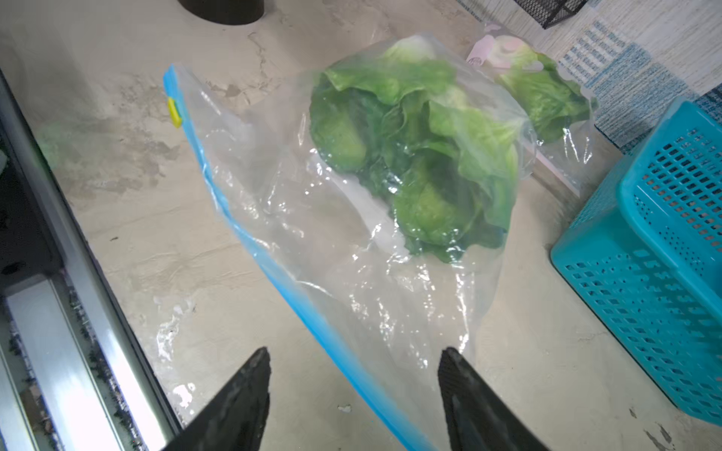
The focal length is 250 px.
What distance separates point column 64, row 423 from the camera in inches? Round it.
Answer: Close to 6 inches.
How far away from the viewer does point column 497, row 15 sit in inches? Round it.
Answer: About 22 inches from the camera.
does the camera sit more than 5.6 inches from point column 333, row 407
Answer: yes
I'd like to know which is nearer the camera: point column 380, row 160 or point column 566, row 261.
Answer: The nearer one is point column 380, row 160.
